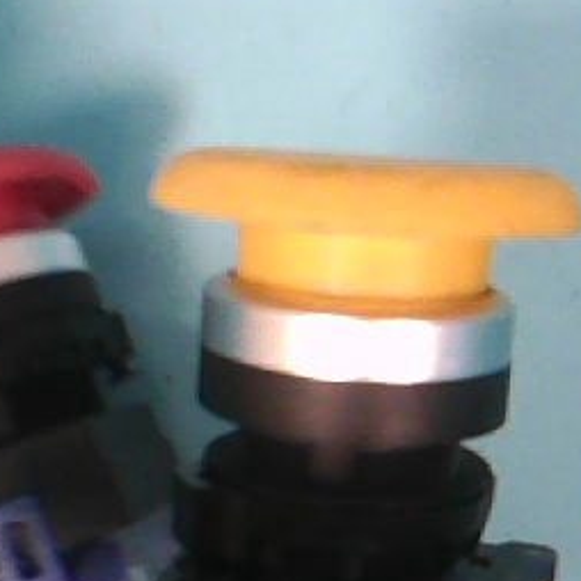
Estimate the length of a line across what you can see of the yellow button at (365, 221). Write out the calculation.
Physical span ≈ 1.2 cm
Opposite edges: (360, 301), (370, 160)
Span in pixels = √((370 - 360)² + (301 - 160)²) = 141 px
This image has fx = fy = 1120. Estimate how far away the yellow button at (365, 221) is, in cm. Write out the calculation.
Distance from the camera = focal length · physical span / span in pixels = 1120 · 1.2 / 141 = 9.5 cm
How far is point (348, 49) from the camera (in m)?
0.191
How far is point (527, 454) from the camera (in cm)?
18.6
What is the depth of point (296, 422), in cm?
9.8
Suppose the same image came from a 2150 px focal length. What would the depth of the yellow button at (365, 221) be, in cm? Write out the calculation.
Distance from the camera = focal length · physical span / span in pixels = 2150 · 1.2 / 141 = 18.3 cm
